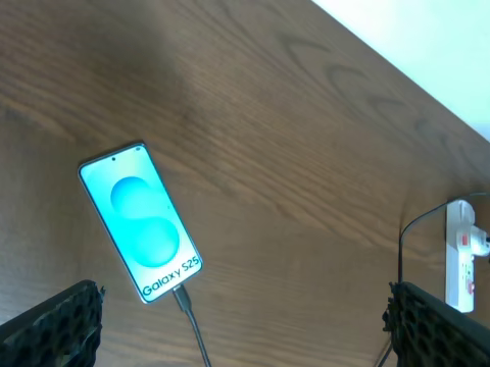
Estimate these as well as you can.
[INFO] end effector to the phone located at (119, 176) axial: 21.8 centimeters
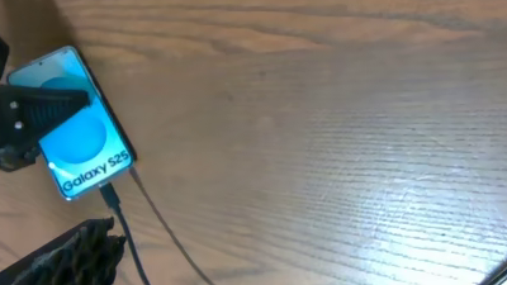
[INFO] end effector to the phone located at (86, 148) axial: 26.7 centimeters
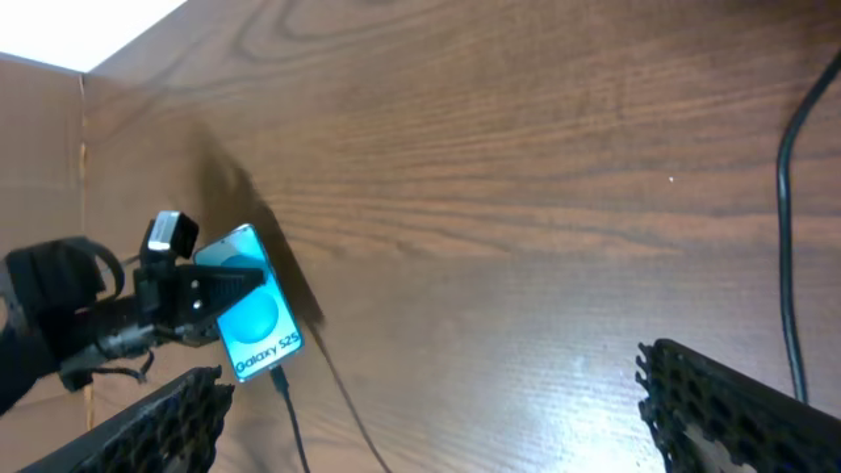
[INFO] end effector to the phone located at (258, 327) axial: 26.1 centimeters
